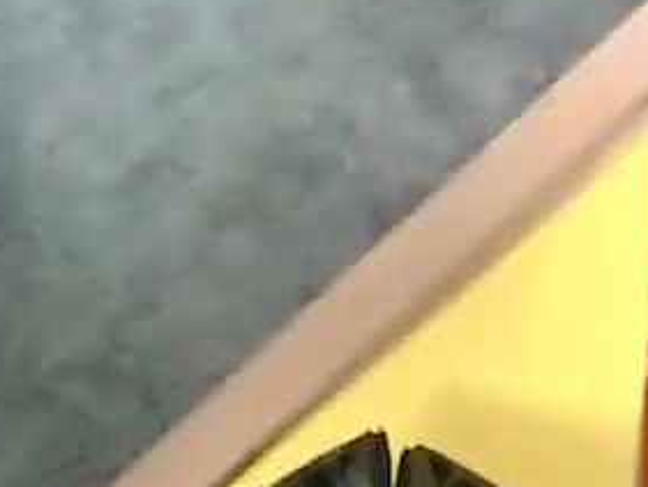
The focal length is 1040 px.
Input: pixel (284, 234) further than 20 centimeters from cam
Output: no
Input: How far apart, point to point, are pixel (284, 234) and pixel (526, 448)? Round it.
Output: ~5 centimeters
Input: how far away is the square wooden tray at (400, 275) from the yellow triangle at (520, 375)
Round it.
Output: ~2 centimeters
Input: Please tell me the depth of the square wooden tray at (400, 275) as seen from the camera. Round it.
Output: ~14 centimeters
